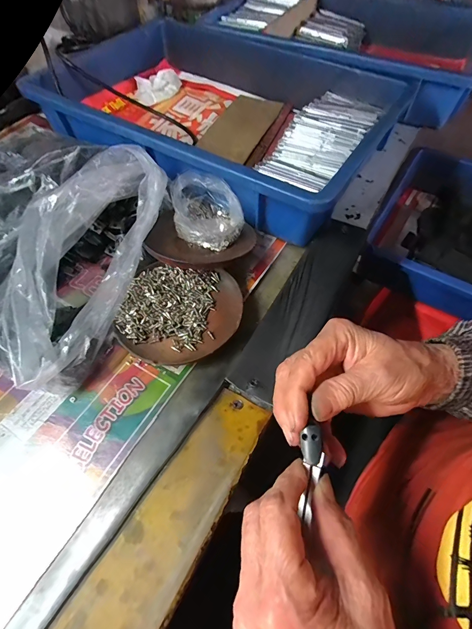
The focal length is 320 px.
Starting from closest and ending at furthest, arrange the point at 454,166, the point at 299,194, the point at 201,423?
1. the point at 201,423
2. the point at 299,194
3. the point at 454,166

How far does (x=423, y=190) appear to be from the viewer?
60.4 centimetres

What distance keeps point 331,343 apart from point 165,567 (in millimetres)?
181

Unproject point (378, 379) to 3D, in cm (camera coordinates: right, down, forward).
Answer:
(9.2, 4.2, 20.7)

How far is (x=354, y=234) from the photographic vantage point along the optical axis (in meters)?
0.363

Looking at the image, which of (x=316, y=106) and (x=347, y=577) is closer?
(x=347, y=577)

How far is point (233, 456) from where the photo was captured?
0.241 metres

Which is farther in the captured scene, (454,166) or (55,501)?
(454,166)

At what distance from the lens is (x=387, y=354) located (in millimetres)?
216

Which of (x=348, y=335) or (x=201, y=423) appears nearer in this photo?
(x=348, y=335)

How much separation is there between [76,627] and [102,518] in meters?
0.055

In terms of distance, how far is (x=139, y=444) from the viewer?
9.52 inches

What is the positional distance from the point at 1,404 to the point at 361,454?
0.390 m

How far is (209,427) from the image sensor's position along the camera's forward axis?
0.825 feet

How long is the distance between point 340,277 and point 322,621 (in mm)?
281

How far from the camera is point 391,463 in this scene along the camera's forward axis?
31.4 centimetres

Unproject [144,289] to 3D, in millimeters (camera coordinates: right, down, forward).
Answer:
(-85, -23, 300)

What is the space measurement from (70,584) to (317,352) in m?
0.211

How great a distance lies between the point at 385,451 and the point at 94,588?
276mm

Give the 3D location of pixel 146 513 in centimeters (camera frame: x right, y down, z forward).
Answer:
(-6.2, 13.7, 22.1)

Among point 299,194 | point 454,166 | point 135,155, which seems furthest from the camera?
point 454,166

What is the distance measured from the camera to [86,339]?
10.38 inches

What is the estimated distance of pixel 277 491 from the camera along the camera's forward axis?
0.174 metres
